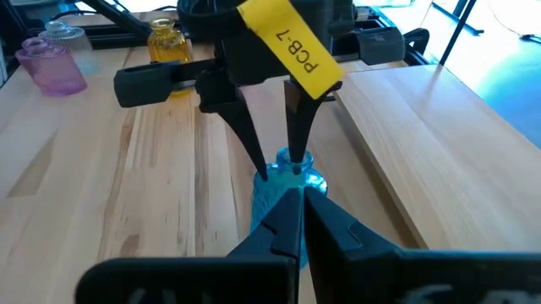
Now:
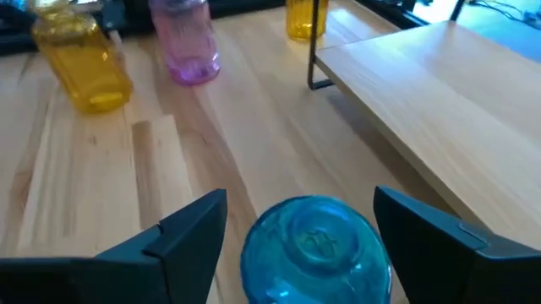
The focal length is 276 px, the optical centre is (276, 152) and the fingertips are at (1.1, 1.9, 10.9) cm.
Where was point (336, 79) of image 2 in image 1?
[337, 97]
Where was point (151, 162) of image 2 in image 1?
[204, 133]
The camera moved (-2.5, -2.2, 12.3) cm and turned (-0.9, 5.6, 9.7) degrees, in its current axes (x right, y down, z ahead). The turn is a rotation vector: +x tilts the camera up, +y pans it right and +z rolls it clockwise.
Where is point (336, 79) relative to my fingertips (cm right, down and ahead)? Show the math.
Match in image 1: (337, 97)
Lens distortion: small
Without the rotation = (337, 97) rotated by (0.9, -5.6, -9.7) degrees = (299, 86)
Parallax in x = 299 - 336 = -37 px
Pixels from centre = 299 - 276 = 23 px
Depth = (focal length * move right - pixels from centre * move ahead) / parallax = (276 * (-2.5) - 23 * 12.3) / (-37) = (-690 - 282.9) / (-37) = -972.9 / (-37) = 26.3 cm
Right of the camera = (x - centre x) * depth / focal length = (336 - 276) * 26.3 / 276 = 5.7 cm
Down from the camera = (y - centre y) * depth / focal length = (79 - 152) * 26.3 / 276 = -7.0 cm
From the fingertips = (right, down, depth) - fingertips = (5.7, -7.0, 26.3) - (1.1, 1.9, 10.9) = (4.6, -8.9, 15.4) cm
Between the fingers? no
